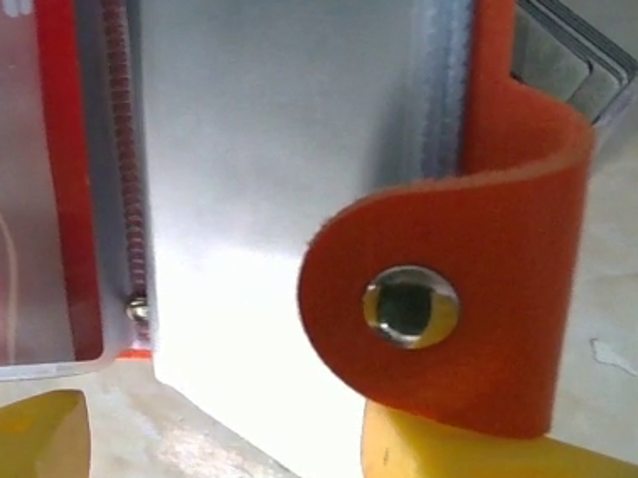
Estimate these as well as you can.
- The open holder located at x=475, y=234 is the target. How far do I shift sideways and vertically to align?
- Right 2.4 cm; up 3.8 cm
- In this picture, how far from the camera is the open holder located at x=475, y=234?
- 6.6 cm
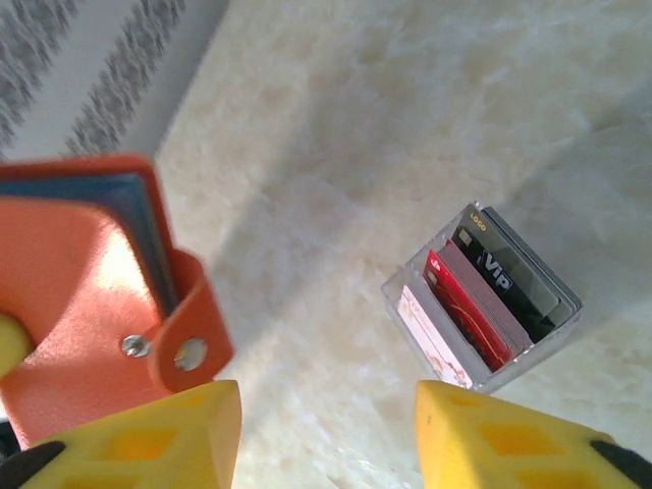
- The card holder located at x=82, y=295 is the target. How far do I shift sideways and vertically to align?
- Left 7.0 cm; up 1.1 cm
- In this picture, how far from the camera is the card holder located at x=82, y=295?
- 11.3 cm
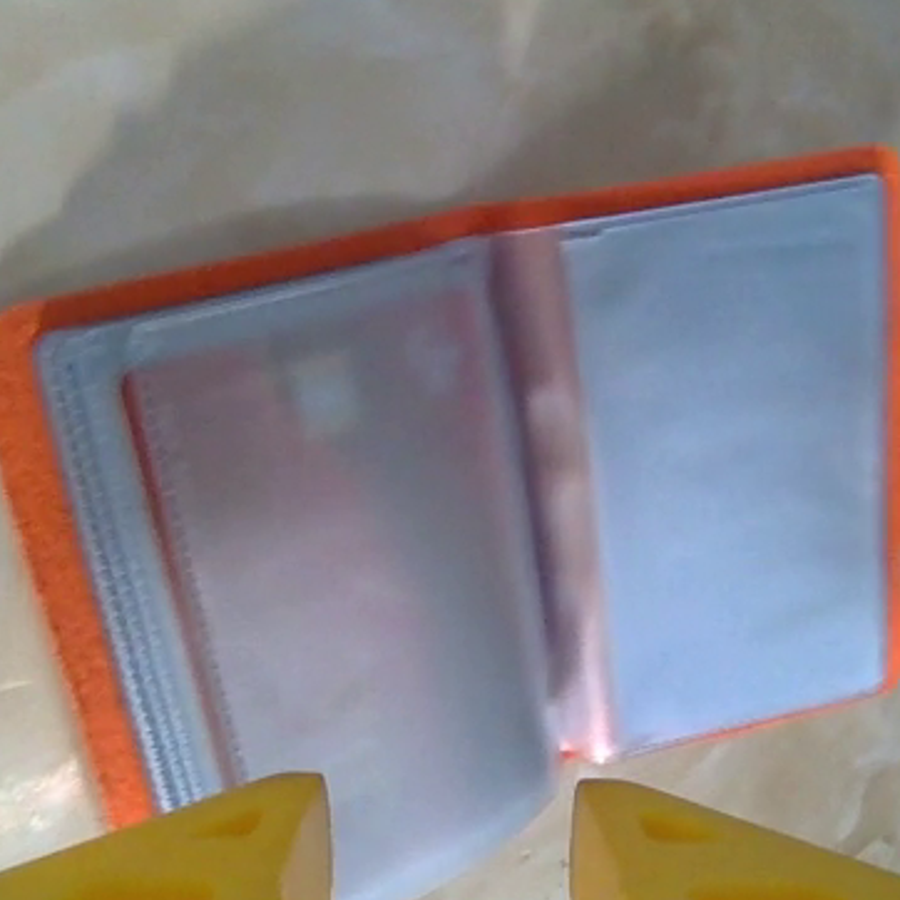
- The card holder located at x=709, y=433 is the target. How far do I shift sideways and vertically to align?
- Right 4.2 cm; up 0.7 cm
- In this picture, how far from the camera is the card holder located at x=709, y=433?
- 15.9 cm
